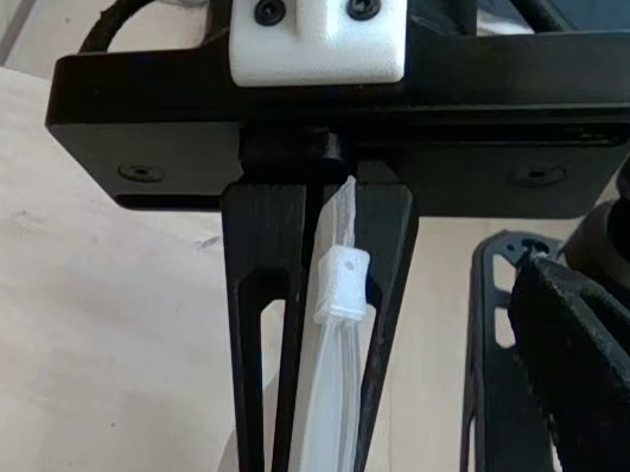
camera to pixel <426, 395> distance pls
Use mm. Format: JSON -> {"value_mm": 1264}
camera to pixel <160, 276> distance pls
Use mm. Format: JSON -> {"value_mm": 293}
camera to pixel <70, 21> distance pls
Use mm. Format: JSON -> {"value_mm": 1525}
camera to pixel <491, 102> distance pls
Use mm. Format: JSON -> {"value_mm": 157}
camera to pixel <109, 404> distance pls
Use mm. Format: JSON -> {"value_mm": 252}
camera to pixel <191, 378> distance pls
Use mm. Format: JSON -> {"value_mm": 270}
